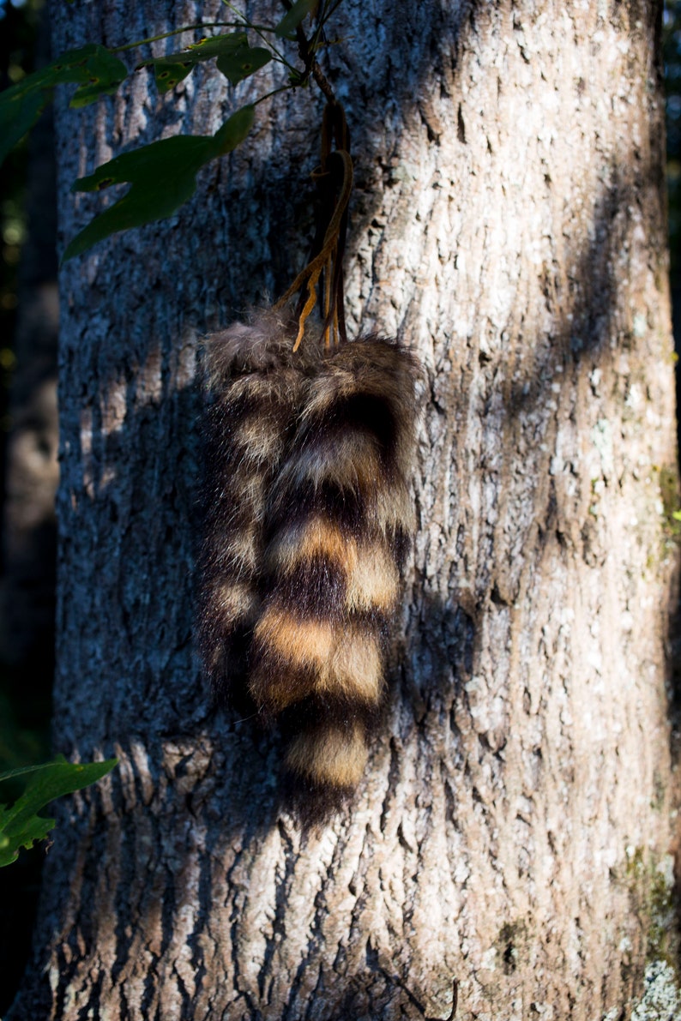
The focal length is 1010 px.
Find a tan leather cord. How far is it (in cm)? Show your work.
Position in the image: (332, 235)
Edges: (323, 343), (340, 105)
Size in the image = √((340 - 323)² + (343 - 105)²) = 239 px
Physical size ≈ 13.4 cm
Distance from the camera = focal length · physical size / size in the image = 1010 · 13.4 / 239 = 56.6 cm
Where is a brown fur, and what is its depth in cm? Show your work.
Position in the image: (305, 534)
Edges: (289, 326), (322, 800)
Size in the image = √((322 - 289)² + (800 - 326)²) = 475 px
Physical size ≈ 25.0 cm
Distance from the camera = focal length · physical size / size in the image = 1010 · 25.0 / 475 = 53.2 cm
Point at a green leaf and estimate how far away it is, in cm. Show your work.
Position in the image: (154, 180)
Edges: (63, 260), (252, 112)
Size in the image = √((252 - 63)² + (260 - 112)²) = 240 px
Physical size ≈ 11.2 cm
Distance from the camera = focal length · physical size / size in the image = 1010 · 11.2 / 240 = 47.1 cm
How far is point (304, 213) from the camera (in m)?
0.604
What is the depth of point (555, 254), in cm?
60.7
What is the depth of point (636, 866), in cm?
63.7
